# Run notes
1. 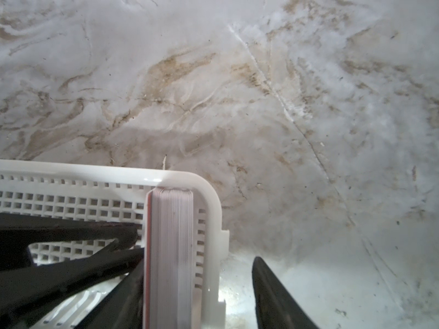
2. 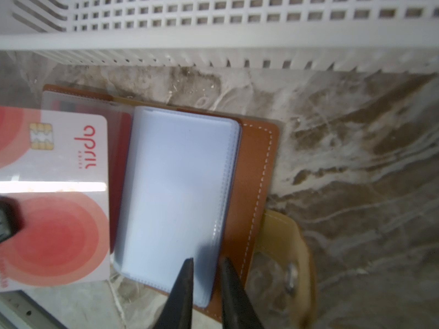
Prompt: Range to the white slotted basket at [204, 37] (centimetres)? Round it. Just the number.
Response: 6

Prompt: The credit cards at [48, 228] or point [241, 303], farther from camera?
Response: credit cards at [48, 228]

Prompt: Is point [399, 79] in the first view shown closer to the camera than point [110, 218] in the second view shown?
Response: No

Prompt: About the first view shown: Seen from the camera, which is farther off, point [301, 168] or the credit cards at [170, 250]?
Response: point [301, 168]

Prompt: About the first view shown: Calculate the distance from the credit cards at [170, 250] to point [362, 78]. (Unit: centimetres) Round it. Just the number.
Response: 17

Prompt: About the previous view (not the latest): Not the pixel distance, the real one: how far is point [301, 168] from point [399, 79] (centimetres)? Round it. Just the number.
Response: 9

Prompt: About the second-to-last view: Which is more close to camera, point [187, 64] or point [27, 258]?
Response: point [27, 258]

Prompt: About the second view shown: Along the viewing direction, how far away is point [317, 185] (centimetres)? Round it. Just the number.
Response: 10

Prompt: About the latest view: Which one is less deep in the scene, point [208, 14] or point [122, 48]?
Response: point [122, 48]

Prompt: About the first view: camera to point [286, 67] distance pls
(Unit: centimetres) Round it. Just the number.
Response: 15

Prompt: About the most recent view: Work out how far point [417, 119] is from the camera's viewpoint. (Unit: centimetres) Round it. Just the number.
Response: 9

